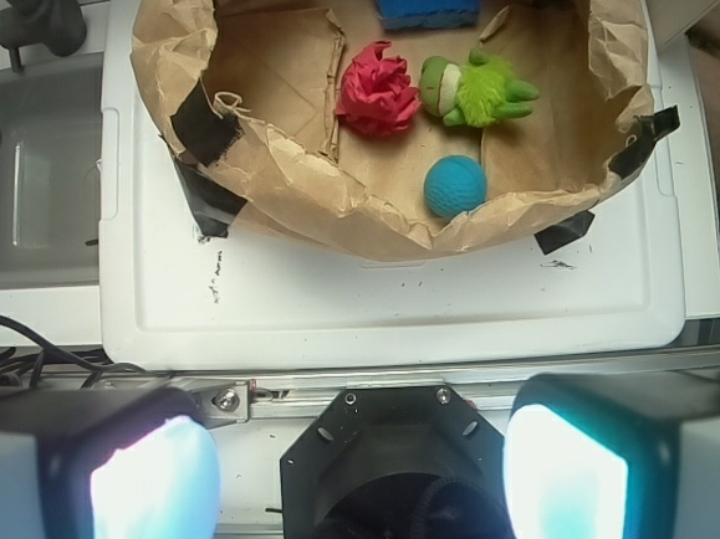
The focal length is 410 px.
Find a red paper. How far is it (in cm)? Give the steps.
Pixel: (378, 87)
Opposite edges: (351, 63), (403, 129)
Size in the image = sqrt((403 - 351)^2 + (129 - 63)^2) = 84 px
Physical size: about 5.2 cm
Depth = focal length * physical size / size in the image = 410 * 5.2 / 84 = 25.4 cm
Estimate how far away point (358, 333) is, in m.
0.280
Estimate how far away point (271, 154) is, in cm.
16.7
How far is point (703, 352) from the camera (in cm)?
28.1
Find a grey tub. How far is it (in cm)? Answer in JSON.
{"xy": [27, 201], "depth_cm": 36.7}
